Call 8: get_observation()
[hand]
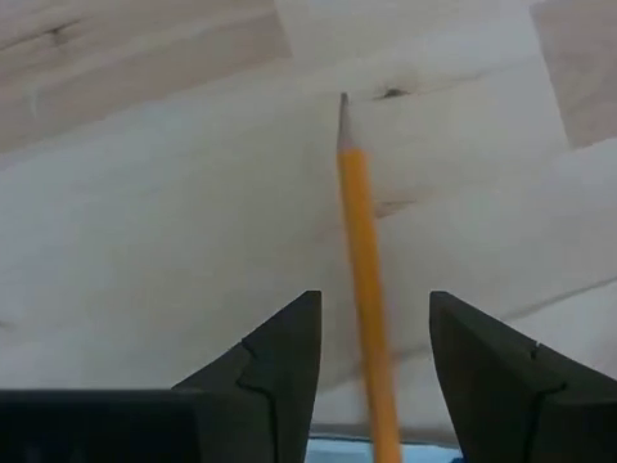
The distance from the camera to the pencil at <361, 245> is 0.12 m.
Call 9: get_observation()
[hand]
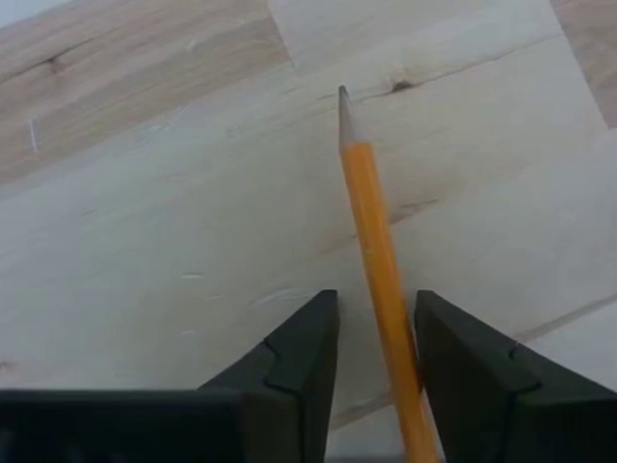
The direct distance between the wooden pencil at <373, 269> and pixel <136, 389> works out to 0.07 m.
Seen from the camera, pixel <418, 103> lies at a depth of 0.11 m.
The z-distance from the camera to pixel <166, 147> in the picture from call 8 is 0.12 m.
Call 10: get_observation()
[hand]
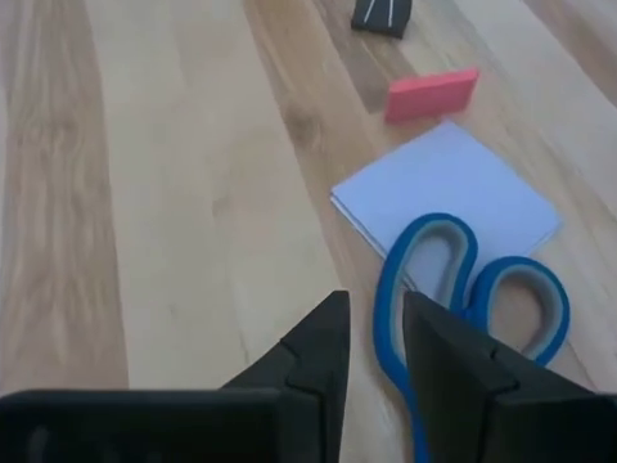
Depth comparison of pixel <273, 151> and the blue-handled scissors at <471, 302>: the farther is pixel <273, 151>.
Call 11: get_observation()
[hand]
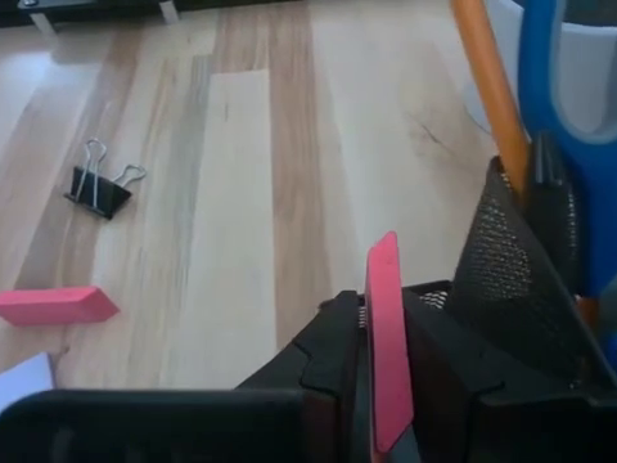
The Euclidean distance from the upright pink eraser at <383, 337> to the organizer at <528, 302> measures 0.04 m.
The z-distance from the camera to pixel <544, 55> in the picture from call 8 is 0.12 m.
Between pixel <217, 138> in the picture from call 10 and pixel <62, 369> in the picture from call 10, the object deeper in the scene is pixel <217, 138> in the picture from call 10.
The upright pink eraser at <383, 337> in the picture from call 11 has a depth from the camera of 0.09 m.
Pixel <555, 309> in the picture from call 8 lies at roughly 0.13 m from the camera.
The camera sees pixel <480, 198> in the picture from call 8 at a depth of 0.12 m.
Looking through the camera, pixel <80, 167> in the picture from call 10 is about 0.21 m away.
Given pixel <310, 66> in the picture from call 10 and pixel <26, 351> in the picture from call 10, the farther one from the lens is pixel <310, 66> in the picture from call 10.
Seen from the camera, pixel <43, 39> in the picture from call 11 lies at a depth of 0.37 m.
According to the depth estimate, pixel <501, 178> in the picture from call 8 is 0.12 m from the camera.
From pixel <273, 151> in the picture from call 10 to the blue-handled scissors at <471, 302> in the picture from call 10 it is 0.12 m.
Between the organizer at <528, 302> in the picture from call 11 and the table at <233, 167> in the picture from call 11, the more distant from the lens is the table.
